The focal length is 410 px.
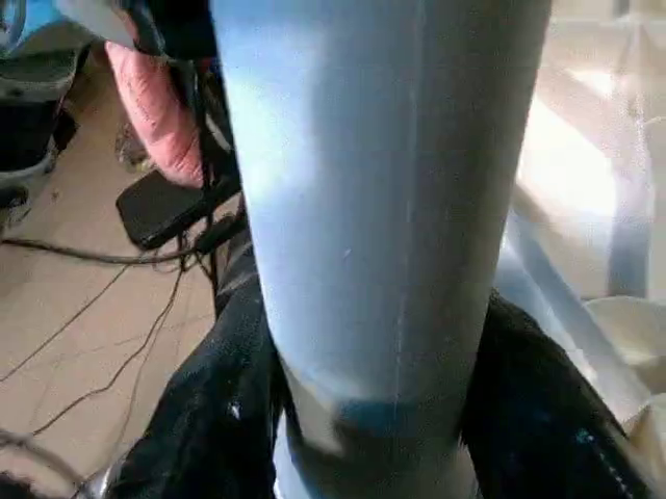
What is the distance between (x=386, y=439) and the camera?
7.3 cm

